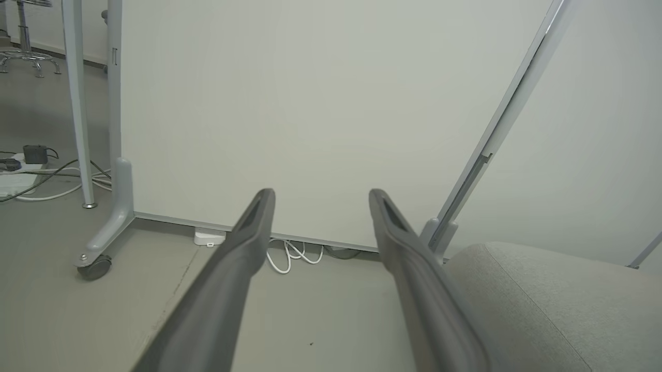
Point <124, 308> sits 56.4 cm from the camera.
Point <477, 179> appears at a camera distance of 82.9 cm.
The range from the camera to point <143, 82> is 58.9 cm.
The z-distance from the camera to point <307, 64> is 61.6 cm.
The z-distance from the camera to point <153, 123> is 63.4 cm.
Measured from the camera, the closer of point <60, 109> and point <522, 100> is point <522, 100>.
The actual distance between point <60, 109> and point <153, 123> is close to 138.1 cm.
